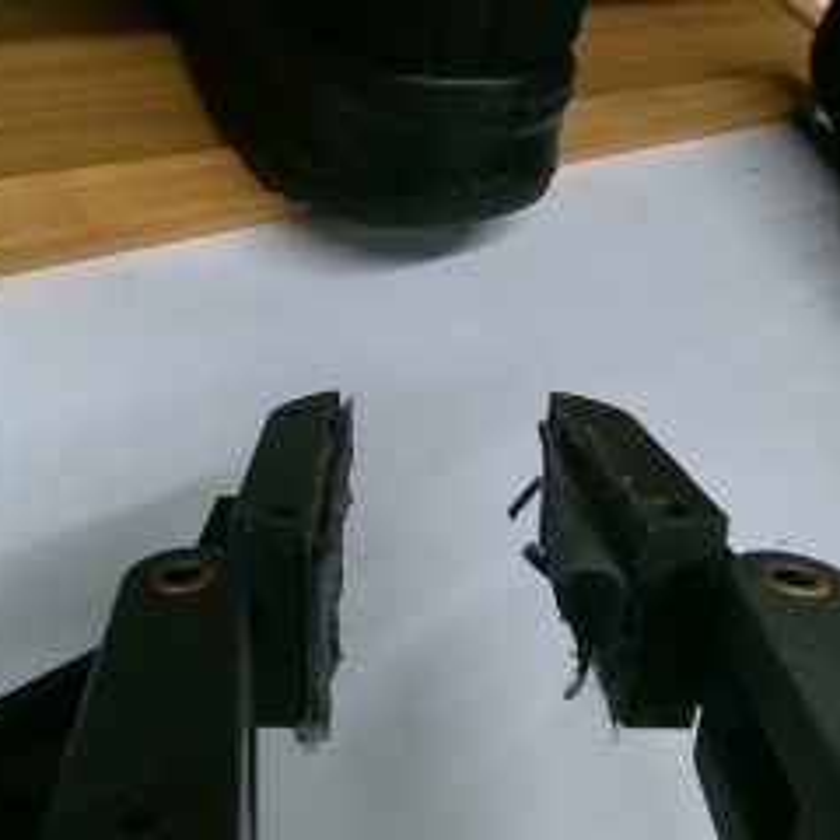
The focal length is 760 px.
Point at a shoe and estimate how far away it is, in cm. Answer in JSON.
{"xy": [390, 99], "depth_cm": 16.4}
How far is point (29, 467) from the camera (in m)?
0.145
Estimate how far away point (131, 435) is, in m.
0.154
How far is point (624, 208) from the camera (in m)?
0.249
